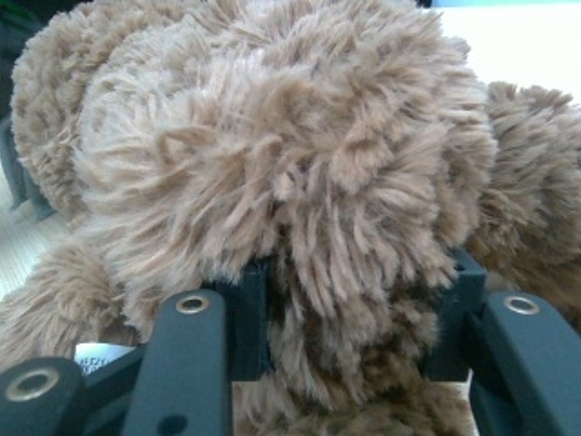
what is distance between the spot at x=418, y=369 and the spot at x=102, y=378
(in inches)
2.3 inches.
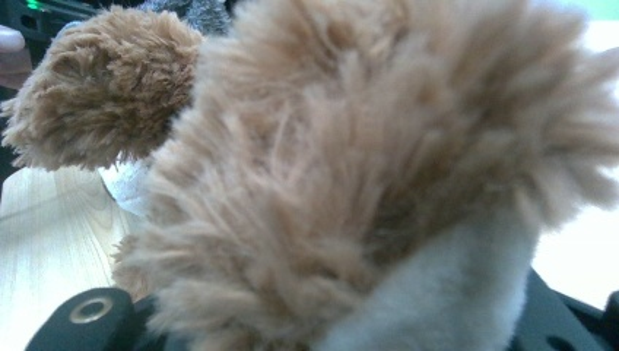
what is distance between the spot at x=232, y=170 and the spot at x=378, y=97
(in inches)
1.2 inches.
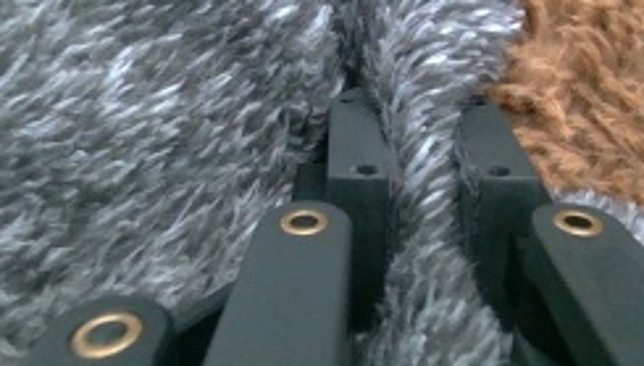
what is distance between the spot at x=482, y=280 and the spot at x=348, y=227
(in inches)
0.9 inches.
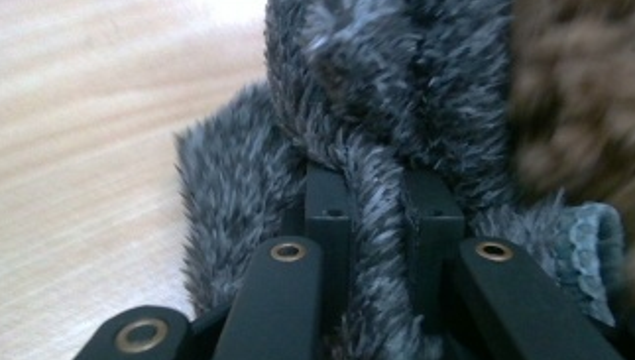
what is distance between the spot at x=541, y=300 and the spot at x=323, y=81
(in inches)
2.5 inches.
